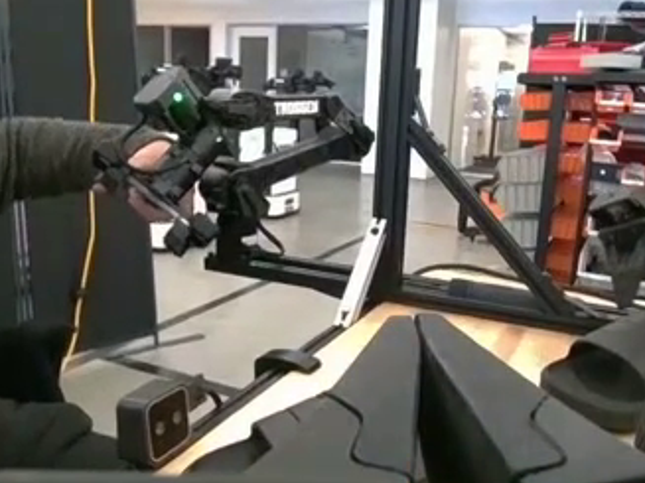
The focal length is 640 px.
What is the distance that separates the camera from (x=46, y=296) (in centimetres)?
223.9

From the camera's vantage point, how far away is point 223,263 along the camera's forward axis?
910 millimetres

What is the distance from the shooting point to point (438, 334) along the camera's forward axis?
3.71 inches

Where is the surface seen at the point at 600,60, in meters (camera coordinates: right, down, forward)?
(0.969, -0.632, 2.161)

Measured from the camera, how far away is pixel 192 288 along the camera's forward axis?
330.8cm

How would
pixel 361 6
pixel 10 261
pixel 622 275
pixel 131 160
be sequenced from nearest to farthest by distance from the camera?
pixel 622 275 < pixel 131 160 < pixel 10 261 < pixel 361 6

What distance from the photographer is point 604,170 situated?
2.182 metres

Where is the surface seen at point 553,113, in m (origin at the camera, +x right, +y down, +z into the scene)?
(0.860, -0.477, 2.328)

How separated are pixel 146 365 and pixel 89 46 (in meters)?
1.170

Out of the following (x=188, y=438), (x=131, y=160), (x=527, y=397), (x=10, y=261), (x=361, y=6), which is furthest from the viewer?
(x=361, y=6)

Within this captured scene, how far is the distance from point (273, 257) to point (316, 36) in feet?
13.446

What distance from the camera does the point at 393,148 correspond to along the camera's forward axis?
757 millimetres

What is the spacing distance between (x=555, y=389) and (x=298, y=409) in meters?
0.228

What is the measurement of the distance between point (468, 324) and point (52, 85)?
1914mm

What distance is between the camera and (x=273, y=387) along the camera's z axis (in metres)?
0.569

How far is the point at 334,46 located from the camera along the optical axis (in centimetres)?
468.2

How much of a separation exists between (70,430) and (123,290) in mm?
1730

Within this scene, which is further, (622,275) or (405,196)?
(405,196)

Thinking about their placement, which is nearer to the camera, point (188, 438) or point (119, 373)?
point (188, 438)

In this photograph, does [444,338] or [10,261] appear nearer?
[444,338]

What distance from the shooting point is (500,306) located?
2.423 ft

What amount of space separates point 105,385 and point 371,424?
7.697ft

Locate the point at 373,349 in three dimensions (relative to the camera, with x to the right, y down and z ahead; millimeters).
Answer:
(7, 15, 89)
